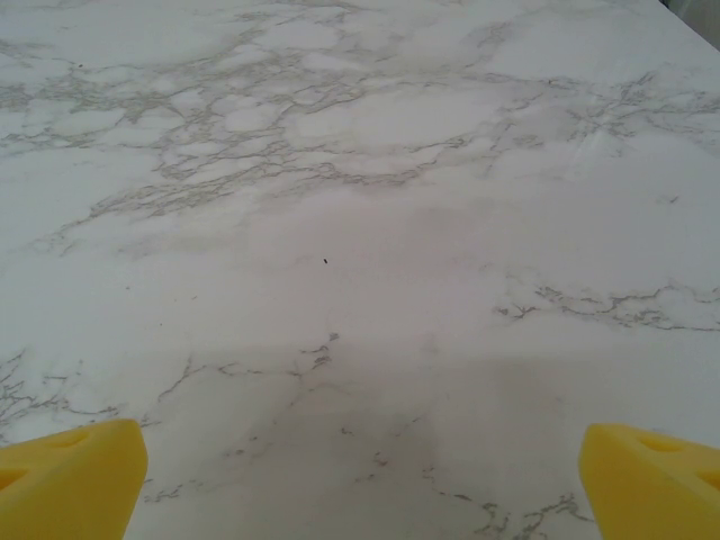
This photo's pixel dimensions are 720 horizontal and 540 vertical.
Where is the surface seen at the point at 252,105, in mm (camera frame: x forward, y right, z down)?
(260, -63, -99)

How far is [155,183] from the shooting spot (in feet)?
0.72

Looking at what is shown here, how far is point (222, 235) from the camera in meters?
0.20

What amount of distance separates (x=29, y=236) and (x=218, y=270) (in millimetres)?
93

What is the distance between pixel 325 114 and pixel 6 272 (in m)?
0.17

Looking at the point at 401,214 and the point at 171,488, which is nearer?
the point at 171,488

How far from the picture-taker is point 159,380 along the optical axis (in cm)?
15.8

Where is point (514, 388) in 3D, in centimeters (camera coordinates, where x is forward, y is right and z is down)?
(15.5, 5.4, 4.0)

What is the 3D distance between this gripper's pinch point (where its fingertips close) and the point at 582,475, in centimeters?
4.7

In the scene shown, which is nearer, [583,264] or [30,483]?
[30,483]

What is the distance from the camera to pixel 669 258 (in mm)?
188

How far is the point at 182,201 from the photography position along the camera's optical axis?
8.36 inches

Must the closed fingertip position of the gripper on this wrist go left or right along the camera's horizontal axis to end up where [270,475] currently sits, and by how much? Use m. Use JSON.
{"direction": "left", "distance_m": 0.029}

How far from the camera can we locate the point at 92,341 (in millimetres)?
168

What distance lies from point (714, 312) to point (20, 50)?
0.43 metres

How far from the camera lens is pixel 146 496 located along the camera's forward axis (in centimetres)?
13.5

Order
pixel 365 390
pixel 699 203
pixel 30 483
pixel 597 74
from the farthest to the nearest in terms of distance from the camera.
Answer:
pixel 597 74, pixel 699 203, pixel 365 390, pixel 30 483

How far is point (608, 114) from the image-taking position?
0.821ft

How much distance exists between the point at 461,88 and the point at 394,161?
0.08 m

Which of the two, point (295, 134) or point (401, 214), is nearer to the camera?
point (401, 214)

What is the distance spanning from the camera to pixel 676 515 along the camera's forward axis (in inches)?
2.61

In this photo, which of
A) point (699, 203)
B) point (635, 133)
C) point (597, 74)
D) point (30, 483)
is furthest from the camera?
point (597, 74)

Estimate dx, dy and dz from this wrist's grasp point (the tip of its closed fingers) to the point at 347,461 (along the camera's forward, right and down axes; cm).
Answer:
(4.8, -0.5, 2.4)

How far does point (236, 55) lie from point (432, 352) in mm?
245

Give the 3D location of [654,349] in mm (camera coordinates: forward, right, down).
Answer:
(163, 109, 28)

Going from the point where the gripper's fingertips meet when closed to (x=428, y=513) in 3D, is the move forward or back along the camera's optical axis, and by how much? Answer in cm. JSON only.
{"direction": "forward", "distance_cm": 3.8}

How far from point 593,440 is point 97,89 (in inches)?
12.47
